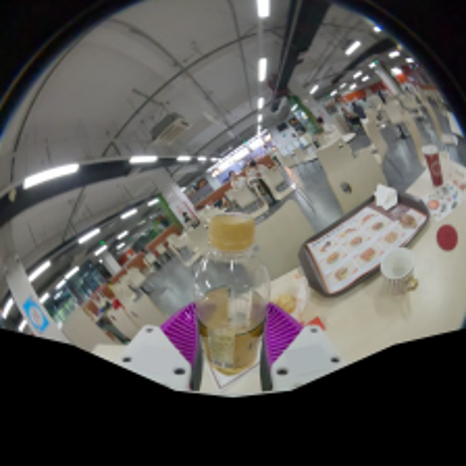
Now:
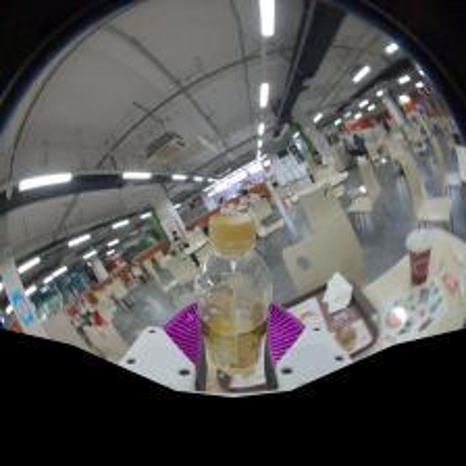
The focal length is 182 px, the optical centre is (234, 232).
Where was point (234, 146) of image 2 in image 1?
[234, 123]
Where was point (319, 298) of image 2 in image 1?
[372, 206]
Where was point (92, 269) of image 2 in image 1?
[104, 265]
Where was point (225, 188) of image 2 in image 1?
[228, 167]
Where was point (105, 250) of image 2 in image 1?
[115, 244]
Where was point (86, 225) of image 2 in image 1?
[94, 220]
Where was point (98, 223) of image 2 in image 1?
[106, 216]
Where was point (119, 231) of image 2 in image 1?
[128, 222]
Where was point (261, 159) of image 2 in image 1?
[261, 134]
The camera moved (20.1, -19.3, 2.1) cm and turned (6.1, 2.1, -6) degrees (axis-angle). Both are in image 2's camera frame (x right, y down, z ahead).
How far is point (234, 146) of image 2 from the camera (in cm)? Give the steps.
Same point in image 1: (234, 123)
Lens distortion: too large to triangulate
Depth ≈ 695.9 cm
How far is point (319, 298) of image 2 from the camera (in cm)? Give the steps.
Same point in image 1: (372, 206)
Lens distortion: too large to triangulate
Depth ≈ 49.2 cm
